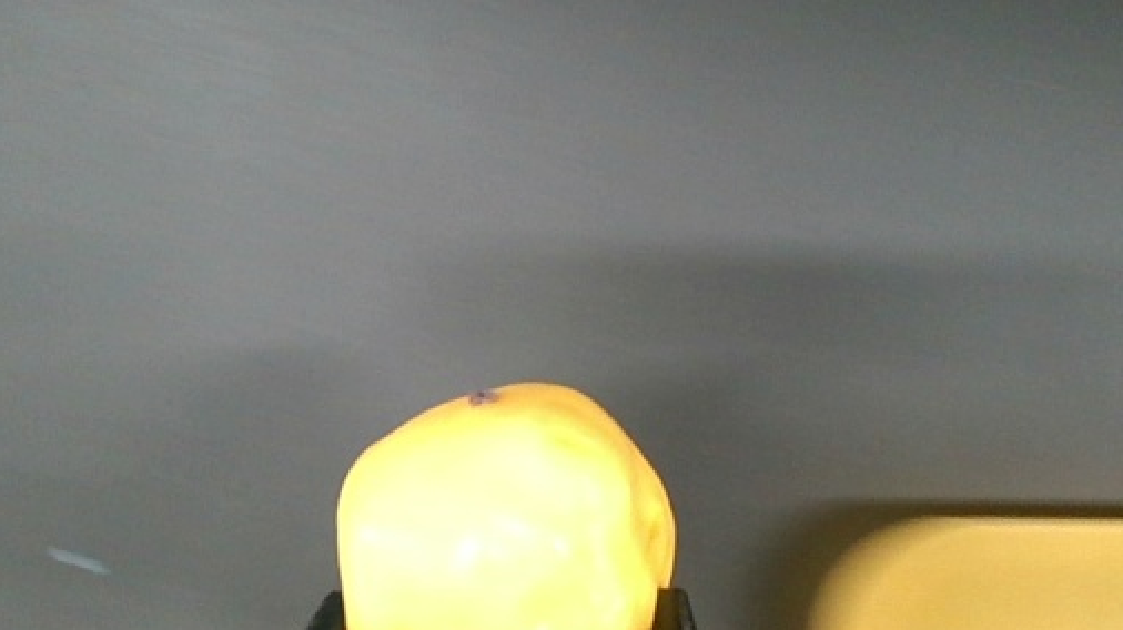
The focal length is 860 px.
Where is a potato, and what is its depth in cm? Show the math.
Location: (507, 582)
Edge pixels: (345, 626), (651, 626)
Size in pixels = 651 - 345 = 306 px
True size: about 5.2 cm
Depth = focal length * true size / size in pixels = 860 * 5.2 / 306 = 14.6 cm
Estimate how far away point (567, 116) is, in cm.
25.1
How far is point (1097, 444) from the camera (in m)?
0.273
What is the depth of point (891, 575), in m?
0.270
